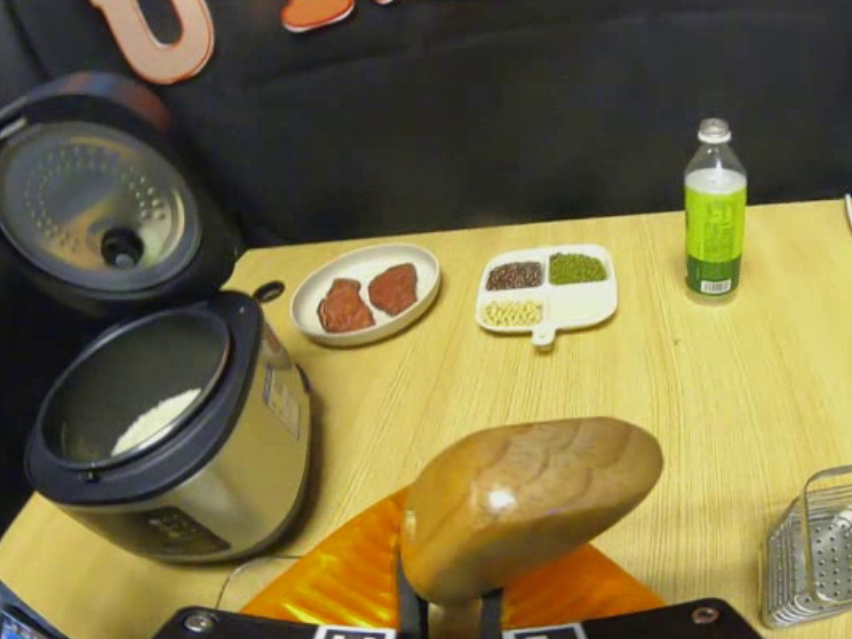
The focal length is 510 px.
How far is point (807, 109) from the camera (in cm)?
55.0
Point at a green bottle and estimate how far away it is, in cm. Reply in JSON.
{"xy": [716, 180], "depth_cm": 42.2}
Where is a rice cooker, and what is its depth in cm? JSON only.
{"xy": [167, 452], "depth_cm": 26.2}
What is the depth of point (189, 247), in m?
0.368
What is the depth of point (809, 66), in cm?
51.4
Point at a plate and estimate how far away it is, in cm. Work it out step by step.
Location: (373, 260)
Endpoints: (292, 319), (439, 270)
Span in the image = sqrt((439 - 292)**2 + (319 - 270)**2) = 155 px
Real span ~ 20.4 cm
Distance = focal length * real span / span in the image = 510 * 20.4 / 155 = 67.1 cm
